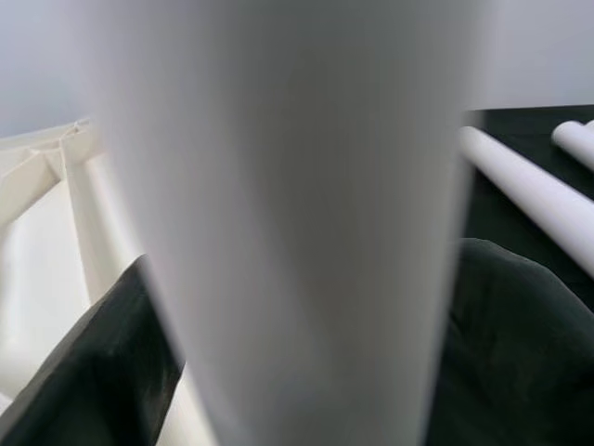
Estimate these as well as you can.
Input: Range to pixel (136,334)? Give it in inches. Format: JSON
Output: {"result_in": 2.5}
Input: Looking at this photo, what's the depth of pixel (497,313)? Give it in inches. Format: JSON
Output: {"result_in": 2.8}
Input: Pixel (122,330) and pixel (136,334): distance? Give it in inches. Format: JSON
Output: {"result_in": 0.1}
